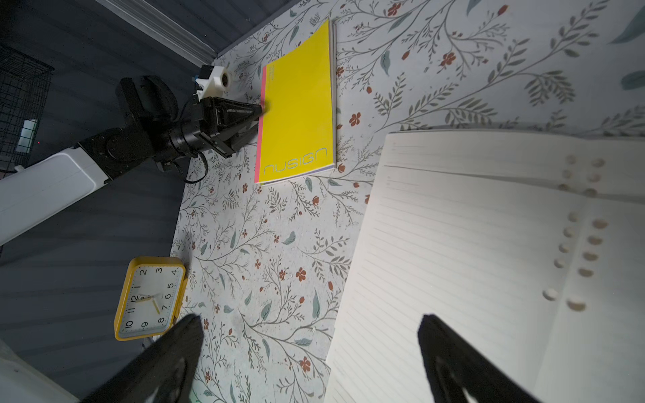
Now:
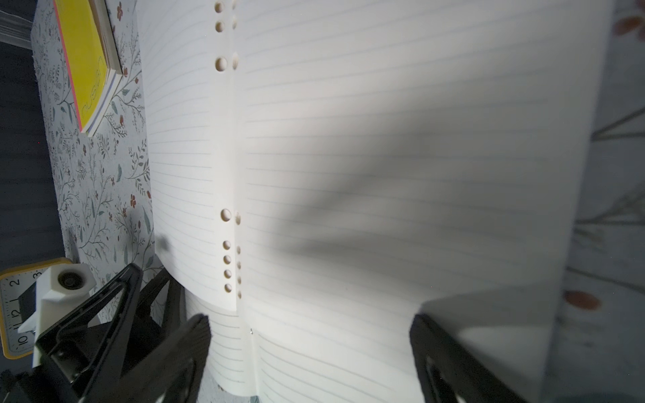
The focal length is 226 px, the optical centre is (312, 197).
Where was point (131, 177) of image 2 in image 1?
[308, 254]
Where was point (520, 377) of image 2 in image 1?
out of view
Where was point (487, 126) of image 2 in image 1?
out of view
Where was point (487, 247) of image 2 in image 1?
out of view
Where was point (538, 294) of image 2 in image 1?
out of view
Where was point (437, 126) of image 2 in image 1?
out of view
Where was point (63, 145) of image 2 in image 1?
[214, 164]
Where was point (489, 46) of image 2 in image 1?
out of view
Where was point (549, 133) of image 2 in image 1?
out of view
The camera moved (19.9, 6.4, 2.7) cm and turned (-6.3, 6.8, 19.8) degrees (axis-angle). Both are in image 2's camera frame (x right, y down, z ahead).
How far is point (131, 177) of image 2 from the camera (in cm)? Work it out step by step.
Match in image 1: (308, 254)
Lens distortion: small
Corrected for the turn = (308, 254) rotated by (6.3, -6.8, -19.8) degrees = (297, 231)
Parallax in x = 297 − 131 = 166 px
Pixels from centre = 297 − 312 = -15 px
Depth = (focal length × move right − pixels from centre × move ahead) ÷ parallax = (226 × 19.9 − (-15) × 2.7) ÷ 166 = (4497.4 − (-40.5)) ÷ 166 = 4537.9 ÷ 166 = 27.3 cm
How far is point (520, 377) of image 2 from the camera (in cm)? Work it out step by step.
Match in image 1: out of view, so can't triangulate
Depth ≈ 8.2 cm
